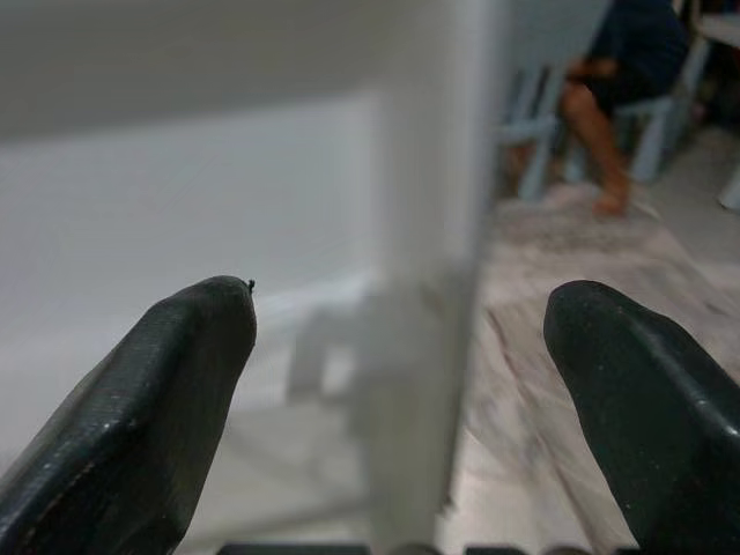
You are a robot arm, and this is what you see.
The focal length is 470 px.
- estimated depth of the point at column 554, row 345: 4 inches
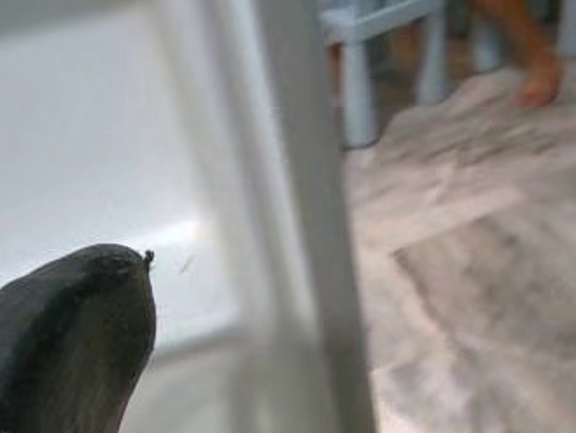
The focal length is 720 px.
- estimated depth of the point at column 393, row 370: 42 inches
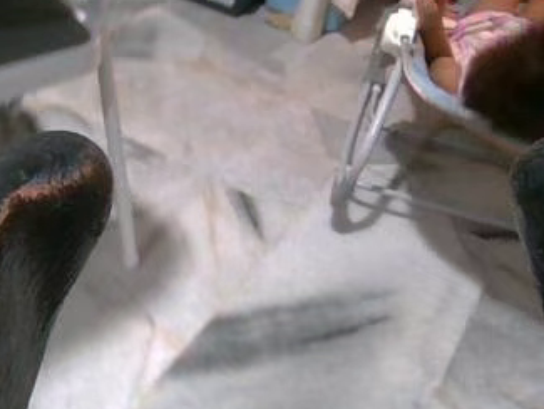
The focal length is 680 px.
- estimated depth of the point at column 260, row 171: 49 inches
